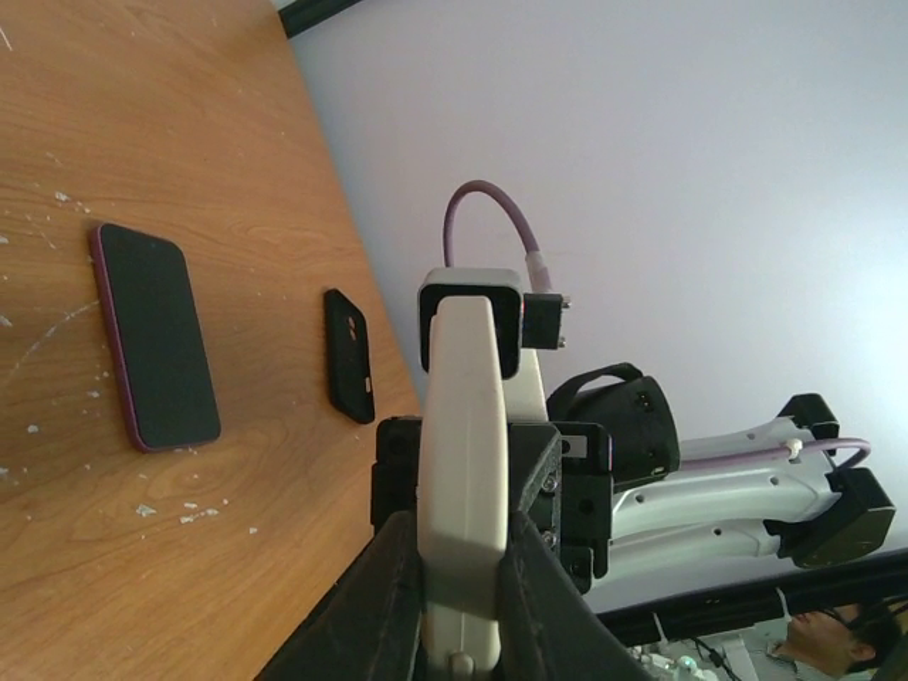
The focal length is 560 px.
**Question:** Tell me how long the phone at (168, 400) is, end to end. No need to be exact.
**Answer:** 0.14 meters

